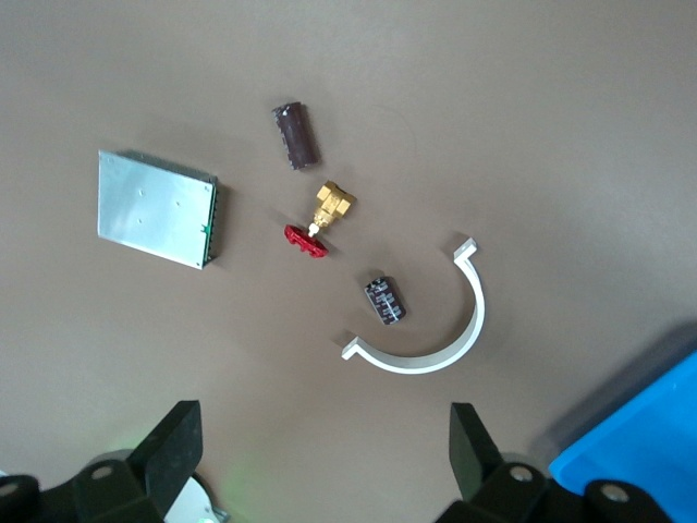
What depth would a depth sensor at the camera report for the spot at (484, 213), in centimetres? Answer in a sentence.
Looking through the camera, the spot at (484, 213) is about 44 cm away.

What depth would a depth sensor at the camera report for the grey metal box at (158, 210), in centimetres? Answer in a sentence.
Looking through the camera, the grey metal box at (158, 210) is about 45 cm away.

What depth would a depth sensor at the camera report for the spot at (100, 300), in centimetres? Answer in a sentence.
Looking through the camera, the spot at (100, 300) is about 55 cm away.

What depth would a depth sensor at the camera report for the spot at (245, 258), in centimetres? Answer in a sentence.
Looking through the camera, the spot at (245, 258) is about 50 cm away.

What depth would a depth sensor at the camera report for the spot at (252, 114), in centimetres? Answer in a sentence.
Looking through the camera, the spot at (252, 114) is about 44 cm away.

